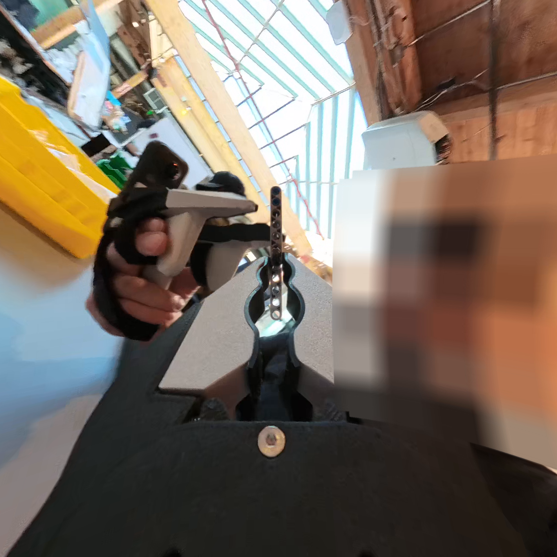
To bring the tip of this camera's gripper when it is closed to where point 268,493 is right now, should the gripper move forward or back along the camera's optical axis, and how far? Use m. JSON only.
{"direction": "back", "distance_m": 0.110}

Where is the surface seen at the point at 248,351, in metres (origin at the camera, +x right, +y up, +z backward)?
(-0.010, -0.023, -0.075)

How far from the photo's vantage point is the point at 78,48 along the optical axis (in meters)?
3.722

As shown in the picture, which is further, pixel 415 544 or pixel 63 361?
pixel 63 361

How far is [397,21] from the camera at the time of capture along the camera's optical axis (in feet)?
6.587

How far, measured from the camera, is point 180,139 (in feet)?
10.972

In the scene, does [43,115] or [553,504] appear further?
[43,115]

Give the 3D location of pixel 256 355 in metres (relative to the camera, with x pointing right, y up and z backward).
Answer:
(-0.007, -0.024, -0.074)

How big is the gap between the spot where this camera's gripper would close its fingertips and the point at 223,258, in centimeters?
7.2

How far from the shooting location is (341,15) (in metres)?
1.881

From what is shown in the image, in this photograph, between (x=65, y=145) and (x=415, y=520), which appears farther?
(x=65, y=145)

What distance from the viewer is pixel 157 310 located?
8.54 inches

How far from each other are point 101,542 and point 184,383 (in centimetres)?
3.1

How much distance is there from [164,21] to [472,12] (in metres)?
5.754

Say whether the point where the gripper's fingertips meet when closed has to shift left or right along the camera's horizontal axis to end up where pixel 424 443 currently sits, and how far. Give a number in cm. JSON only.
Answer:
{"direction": "right", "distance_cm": 3.4}

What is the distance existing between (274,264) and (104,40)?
1555mm

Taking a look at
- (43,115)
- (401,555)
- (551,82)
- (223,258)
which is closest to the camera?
(401,555)

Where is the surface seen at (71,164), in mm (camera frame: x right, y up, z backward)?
(-405, 223, -458)

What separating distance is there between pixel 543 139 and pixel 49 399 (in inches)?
124.35

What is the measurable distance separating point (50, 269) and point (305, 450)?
0.430 m

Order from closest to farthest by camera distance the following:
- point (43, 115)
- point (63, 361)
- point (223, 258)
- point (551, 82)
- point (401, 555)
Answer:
1. point (401, 555)
2. point (223, 258)
3. point (63, 361)
4. point (43, 115)
5. point (551, 82)

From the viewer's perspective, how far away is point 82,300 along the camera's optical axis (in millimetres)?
336

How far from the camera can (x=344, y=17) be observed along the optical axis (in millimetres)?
1874

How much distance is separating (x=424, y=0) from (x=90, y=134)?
9.257 feet

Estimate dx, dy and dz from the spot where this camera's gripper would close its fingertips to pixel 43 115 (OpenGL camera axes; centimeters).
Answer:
(-45.0, 29.7, -29.4)

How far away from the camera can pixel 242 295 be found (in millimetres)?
99

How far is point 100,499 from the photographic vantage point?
0.043 meters
